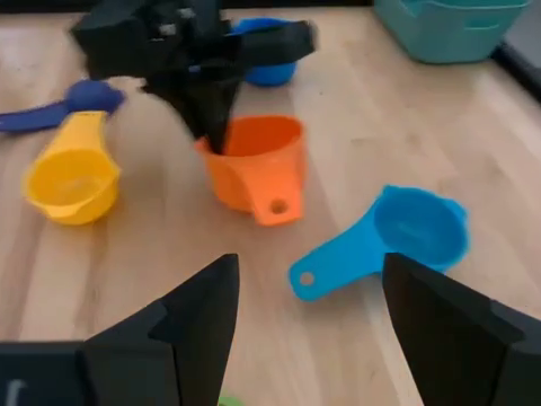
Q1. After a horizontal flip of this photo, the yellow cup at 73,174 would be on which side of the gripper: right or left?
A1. right

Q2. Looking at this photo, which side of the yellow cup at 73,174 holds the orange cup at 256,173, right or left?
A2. right

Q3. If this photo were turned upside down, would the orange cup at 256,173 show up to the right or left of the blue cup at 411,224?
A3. right

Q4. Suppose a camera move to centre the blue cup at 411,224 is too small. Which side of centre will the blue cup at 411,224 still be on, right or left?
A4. right

